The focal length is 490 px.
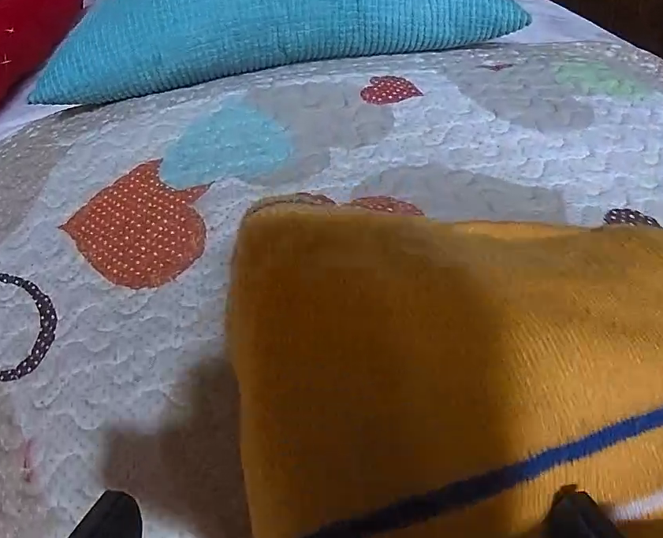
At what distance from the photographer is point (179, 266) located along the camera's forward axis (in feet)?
0.805

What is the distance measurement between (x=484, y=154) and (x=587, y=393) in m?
0.209

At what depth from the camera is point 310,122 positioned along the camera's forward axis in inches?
12.79

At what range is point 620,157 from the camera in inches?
10.84

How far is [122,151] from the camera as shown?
32.9 cm

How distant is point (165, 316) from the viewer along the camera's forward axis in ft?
0.728

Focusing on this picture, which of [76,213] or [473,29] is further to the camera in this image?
[473,29]

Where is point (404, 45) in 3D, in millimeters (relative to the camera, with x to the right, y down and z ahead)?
(61, -199, 392)

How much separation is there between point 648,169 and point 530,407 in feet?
0.823

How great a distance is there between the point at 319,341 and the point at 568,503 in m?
0.072

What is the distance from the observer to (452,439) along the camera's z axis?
100 millimetres

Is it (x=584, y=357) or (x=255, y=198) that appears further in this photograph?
(x=255, y=198)

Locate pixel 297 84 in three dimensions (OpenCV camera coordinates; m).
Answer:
(-0.027, -0.147, 0.364)

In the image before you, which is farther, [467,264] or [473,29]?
[473,29]

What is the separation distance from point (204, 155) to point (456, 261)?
227mm

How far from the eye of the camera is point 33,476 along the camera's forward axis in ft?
0.546

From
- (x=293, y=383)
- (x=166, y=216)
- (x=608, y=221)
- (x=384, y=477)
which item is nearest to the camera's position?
(x=384, y=477)

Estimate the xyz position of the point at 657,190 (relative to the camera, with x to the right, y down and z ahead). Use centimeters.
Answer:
(20.1, -5.8, 25.3)

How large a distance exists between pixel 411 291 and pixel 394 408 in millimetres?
33

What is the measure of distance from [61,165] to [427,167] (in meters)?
0.270

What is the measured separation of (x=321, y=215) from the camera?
159 millimetres

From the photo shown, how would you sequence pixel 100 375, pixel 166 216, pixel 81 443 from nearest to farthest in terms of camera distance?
pixel 81 443 → pixel 100 375 → pixel 166 216

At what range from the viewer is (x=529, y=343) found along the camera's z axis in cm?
11.2
